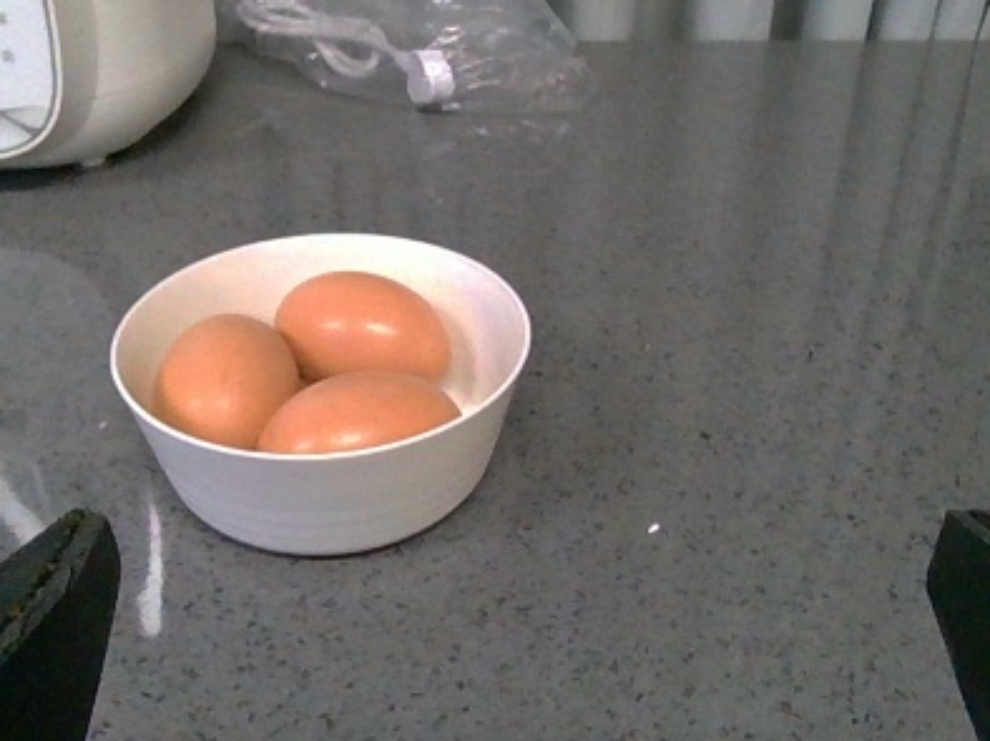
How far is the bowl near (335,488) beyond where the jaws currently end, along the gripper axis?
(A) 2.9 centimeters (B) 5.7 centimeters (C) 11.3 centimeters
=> C
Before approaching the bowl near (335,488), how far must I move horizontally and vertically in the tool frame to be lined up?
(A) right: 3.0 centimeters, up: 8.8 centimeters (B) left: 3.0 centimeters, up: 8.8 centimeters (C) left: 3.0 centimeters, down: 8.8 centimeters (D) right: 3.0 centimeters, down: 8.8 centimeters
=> C
